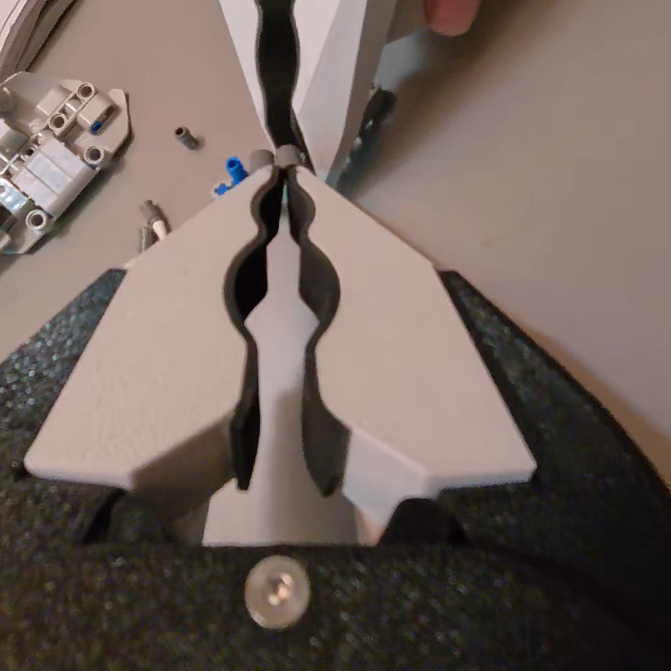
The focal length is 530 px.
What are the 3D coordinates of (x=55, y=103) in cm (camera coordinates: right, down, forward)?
(-11.0, -9.0, 18.3)

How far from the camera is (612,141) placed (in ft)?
0.49

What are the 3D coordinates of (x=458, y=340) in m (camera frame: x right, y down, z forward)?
(0.019, 0.000, 0.087)

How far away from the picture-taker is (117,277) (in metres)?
0.09

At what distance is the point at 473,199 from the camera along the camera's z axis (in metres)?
0.16

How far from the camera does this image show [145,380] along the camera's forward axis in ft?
0.25

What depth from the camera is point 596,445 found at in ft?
0.25

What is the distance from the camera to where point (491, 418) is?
0.252 ft

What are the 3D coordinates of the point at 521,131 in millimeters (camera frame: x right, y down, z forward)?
(55, -62, 156)

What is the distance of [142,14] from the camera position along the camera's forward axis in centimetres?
19.8

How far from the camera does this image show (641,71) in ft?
0.49

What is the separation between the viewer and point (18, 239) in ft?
0.62
